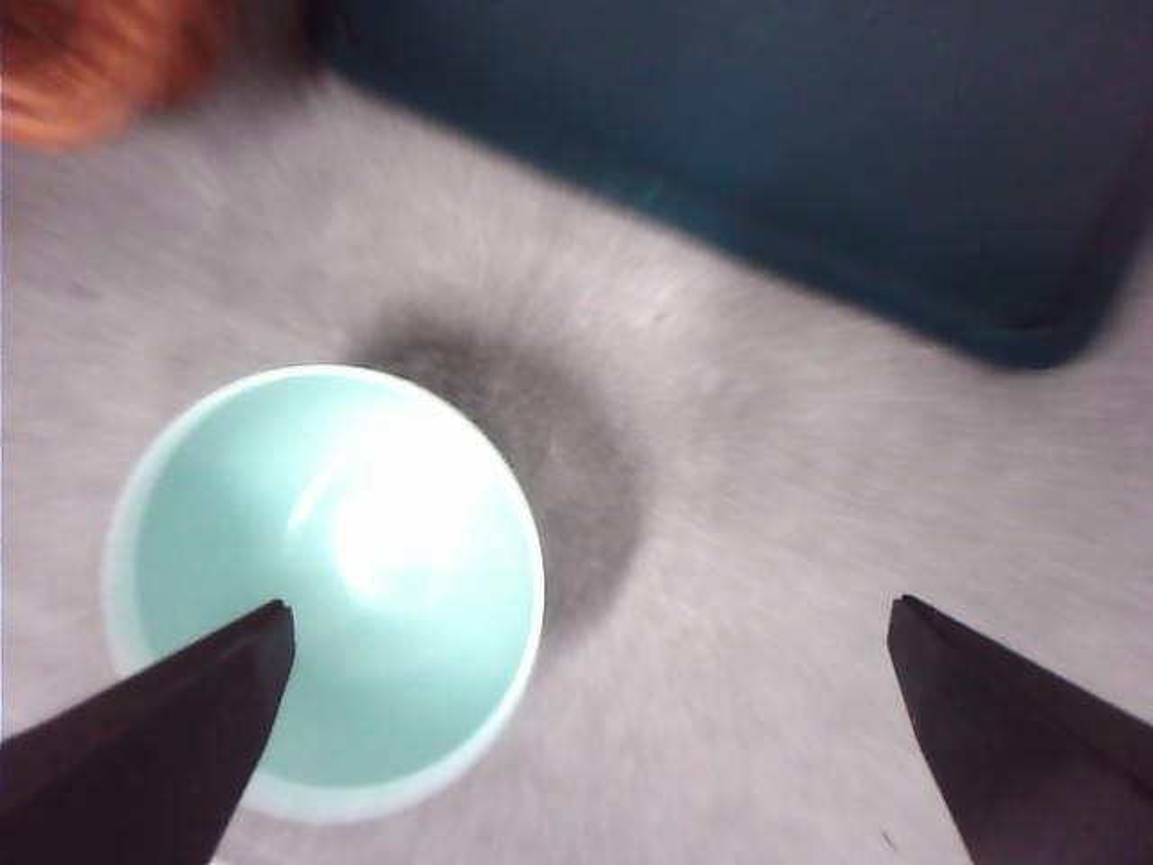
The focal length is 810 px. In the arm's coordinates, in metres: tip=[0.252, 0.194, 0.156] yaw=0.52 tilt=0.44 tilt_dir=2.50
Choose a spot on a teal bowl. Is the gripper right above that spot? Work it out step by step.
Teal bowl: pixel (334, 491)
Where the gripper would land: (670, 538)
Error right in the image ≈ -0.103 m
Error up in the image ≈ 0.014 m
Image right, in the arm's axes = (cos(yaw), sin(yaw)) = (cos(0.52), sin(0.52)) = (0.868, 0.497)
Image up, in the arm's axes = (-sin(yaw), cos(yaw)) = (-0.497, 0.868)
Move = error right × image right + error up × image up = -0.103 × (0.868, 0.497) + 0.014 × (-0.497, 0.868) = (-0.096, -0.039) m
Goal = tip + move = (0.252, 0.194) + (-0.096, -0.039) = (0.156, 0.155) m
Distance to move = √((-0.096)² + (-0.039)²) = 0.104 m
Lined up (within 0.02 m)? 0.104 ≥ 0.02, so no
